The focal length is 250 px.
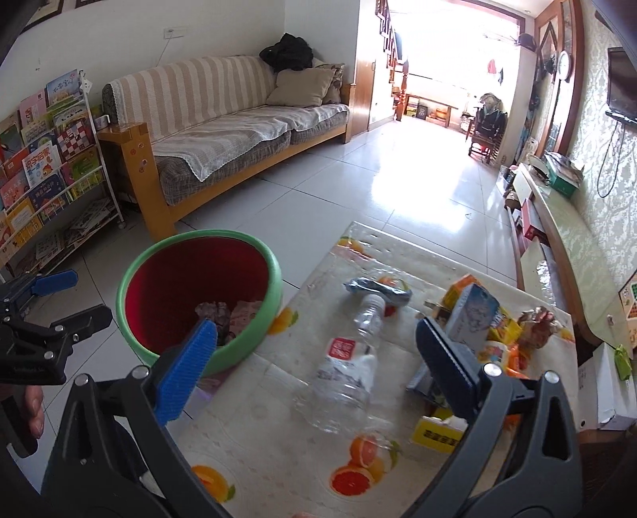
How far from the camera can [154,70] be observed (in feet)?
2.923

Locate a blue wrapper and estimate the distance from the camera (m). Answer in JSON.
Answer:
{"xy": [376, 289], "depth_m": 0.311}

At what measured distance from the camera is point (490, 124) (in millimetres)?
2035

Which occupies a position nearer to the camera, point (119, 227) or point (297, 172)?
point (119, 227)

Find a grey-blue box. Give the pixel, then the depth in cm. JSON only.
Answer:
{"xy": [472, 315], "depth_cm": 23.3}

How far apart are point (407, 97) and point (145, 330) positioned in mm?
4594

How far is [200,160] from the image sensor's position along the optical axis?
89.3cm

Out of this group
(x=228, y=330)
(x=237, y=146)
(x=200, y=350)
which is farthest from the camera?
(x=237, y=146)

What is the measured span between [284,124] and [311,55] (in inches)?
42.04

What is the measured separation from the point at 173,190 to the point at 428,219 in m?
1.287

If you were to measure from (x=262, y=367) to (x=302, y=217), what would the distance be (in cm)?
100.5

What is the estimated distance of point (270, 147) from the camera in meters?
1.228

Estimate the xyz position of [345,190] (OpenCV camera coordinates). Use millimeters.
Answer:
(175, -359, 1452)

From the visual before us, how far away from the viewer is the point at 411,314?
311 mm

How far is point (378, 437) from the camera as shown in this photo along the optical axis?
0.632 feet

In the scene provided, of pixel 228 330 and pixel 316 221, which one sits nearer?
pixel 228 330

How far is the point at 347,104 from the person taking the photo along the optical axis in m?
1.872

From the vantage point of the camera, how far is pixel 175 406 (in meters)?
0.063

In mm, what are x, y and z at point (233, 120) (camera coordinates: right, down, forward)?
(-515, -797, 1300)

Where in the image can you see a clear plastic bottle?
(350,371)
